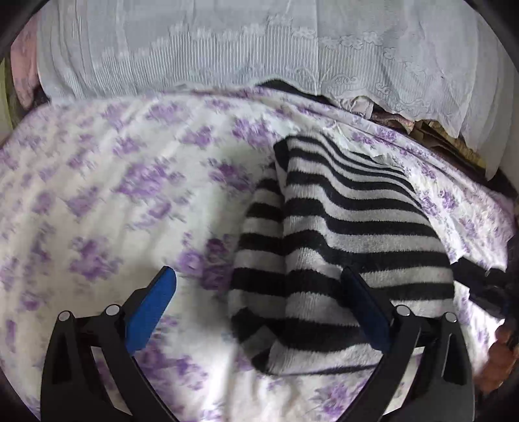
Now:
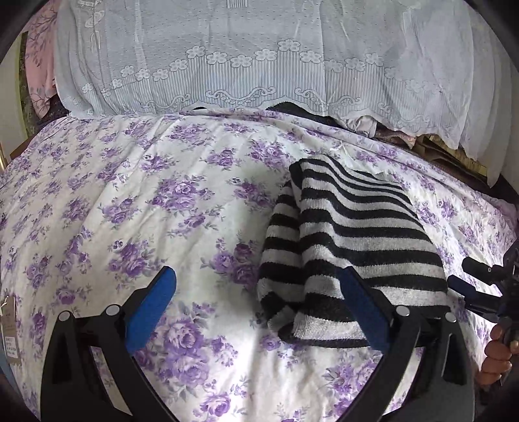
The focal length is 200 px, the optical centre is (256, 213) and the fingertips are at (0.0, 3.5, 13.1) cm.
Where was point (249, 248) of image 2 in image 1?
[223, 244]
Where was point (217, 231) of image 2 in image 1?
[185, 223]
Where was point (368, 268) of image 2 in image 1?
[367, 276]
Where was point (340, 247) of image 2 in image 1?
[333, 248]
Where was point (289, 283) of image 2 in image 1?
[268, 295]
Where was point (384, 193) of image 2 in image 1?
[386, 178]
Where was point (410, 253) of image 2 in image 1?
[418, 254]
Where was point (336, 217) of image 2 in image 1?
[330, 207]
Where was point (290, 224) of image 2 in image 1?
[272, 216]
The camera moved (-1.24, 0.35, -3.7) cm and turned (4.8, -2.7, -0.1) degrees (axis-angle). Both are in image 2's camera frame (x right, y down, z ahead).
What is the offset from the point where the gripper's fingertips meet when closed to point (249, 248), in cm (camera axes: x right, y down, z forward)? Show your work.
In image 1: (223, 244)
Lens distortion: small
Without the rotation = (223, 244) rotated by (-4.8, 2.7, 0.1) degrees = (232, 261)
Parallax in x = 232 - 249 = -17 px
Pixels from centre = 232 - 256 = -24 px
Depth = (focal length * move right - pixels from centre * move ahead) / parallax = (200 * (-1.24) - (-24) * (-3.7)) / (-17) = (-248 - 88.8) / (-17) = -336.8 / (-17) = 19.8 cm
Right of the camera = (x - centre x) * depth / focal length = (249 - 256) * 19.8 / 200 = -0.7 cm
Down from the camera = (y - centre y) * depth / focal length = (248 - 213) * 19.8 / 200 = 3.5 cm
From the fingertips = (right, down, depth) - fingertips = (-0.7, 3.5, 19.8) - (0.0, 3.5, 13.1) = (-0.7, 0.0, 6.7) cm
Is that point where the fingertips would close? no
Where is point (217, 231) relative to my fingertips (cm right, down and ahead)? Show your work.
In image 1: (185, 223)
Lens distortion: too large to triangulate
Estimated depth: about 19.4 cm
Right of the camera = (x - centre x) * depth / focal length = (217 - 256) * 19.4 / 200 = -3.8 cm
Down from the camera = (y - centre y) * depth / focal length = (231 - 213) * 19.4 / 200 = 1.7 cm
From the fingertips = (right, down, depth) - fingertips = (-3.8, 1.7, 19.4) - (0.0, 3.5, 13.1) = (-3.8, -1.8, 6.3) cm
Is that point where the fingertips would close? no
